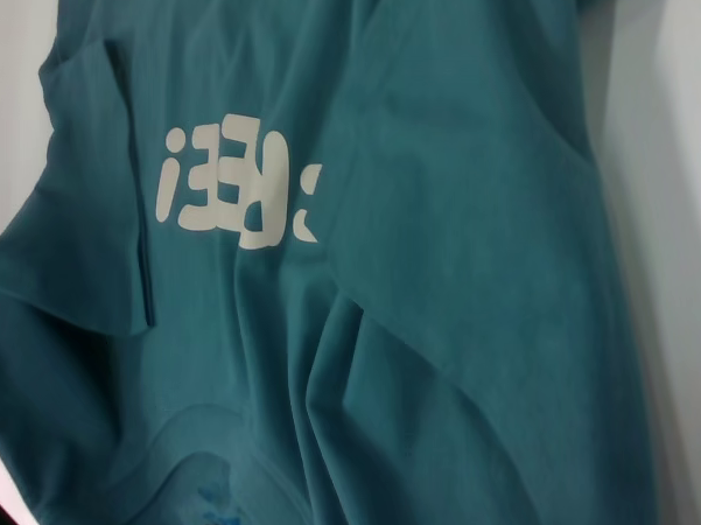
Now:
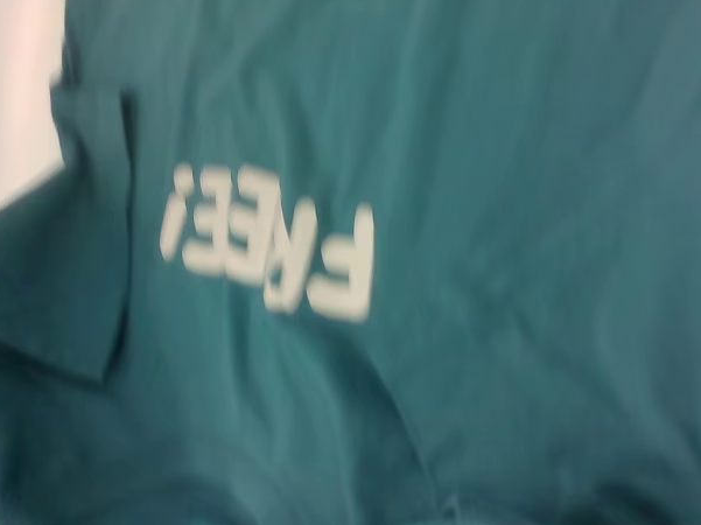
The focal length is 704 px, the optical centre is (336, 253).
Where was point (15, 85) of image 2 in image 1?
[27, 155]
